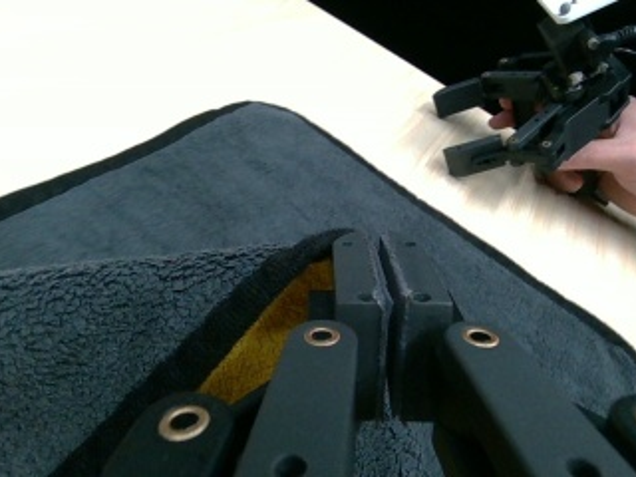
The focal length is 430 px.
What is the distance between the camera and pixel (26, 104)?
The camera is 22.6 cm from pixel (26, 104).
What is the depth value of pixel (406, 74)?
42.3 cm, roughly.
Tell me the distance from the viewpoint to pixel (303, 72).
About 35.2 cm from the camera.
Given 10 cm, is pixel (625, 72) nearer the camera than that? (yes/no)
no
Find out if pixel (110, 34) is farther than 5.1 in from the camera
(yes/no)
yes
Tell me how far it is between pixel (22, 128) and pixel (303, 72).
I'd say 20.8 cm.
